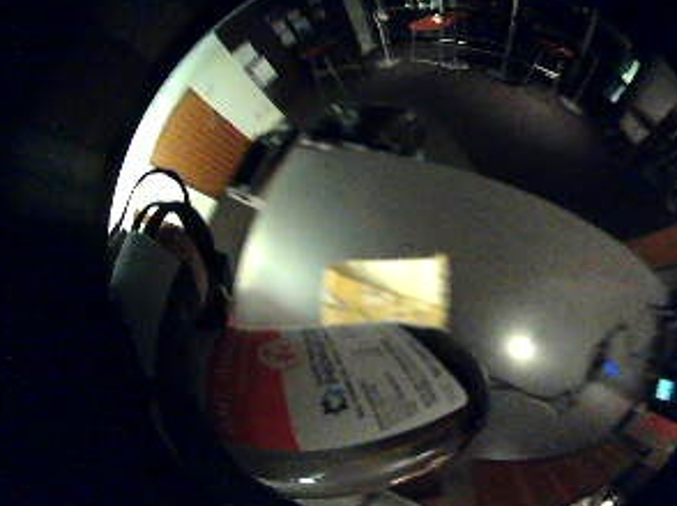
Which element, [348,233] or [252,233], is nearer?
[348,233]

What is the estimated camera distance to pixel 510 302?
24.1 centimetres

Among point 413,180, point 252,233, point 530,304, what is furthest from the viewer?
point 252,233

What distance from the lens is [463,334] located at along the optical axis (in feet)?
0.927

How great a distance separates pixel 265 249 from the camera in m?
0.570

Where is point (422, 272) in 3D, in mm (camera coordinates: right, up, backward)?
(157, -38, -332)

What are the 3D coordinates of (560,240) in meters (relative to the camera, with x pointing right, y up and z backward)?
(0.436, 0.024, -0.186)

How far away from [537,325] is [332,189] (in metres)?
0.575

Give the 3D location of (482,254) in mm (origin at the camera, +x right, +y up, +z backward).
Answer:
(269, -4, -285)

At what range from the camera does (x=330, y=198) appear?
0.480 m

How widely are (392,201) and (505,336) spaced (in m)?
0.378

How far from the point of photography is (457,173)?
1.077 feet

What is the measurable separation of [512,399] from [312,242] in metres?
0.603

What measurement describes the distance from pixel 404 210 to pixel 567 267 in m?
0.392

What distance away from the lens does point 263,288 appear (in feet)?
1.810

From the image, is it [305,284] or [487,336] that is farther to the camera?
[305,284]

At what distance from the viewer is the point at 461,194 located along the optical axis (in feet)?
1.042

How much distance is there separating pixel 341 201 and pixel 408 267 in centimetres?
23.3

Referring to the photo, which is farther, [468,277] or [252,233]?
[252,233]

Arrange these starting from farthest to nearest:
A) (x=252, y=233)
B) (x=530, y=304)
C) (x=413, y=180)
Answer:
(x=252, y=233), (x=413, y=180), (x=530, y=304)

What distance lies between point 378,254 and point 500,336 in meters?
0.308

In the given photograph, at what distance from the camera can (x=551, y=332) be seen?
17.5 cm

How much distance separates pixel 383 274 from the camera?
0.373 m
